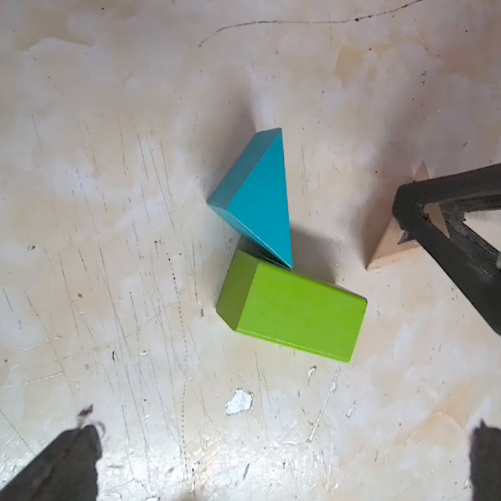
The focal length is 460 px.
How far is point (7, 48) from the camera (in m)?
0.175
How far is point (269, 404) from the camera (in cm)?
22.9
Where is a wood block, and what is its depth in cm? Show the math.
Position in the image: (277, 306)
Edge pixels: (224, 285), (358, 333)
Apparent span = sqrt((358 - 224)**2 + (333 - 285)**2) = 142 px
True span ~ 6.5 cm
Distance = focal length * true span / apparent span = 460 * 6.5 / 142 = 21.1 cm
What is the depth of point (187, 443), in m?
0.213
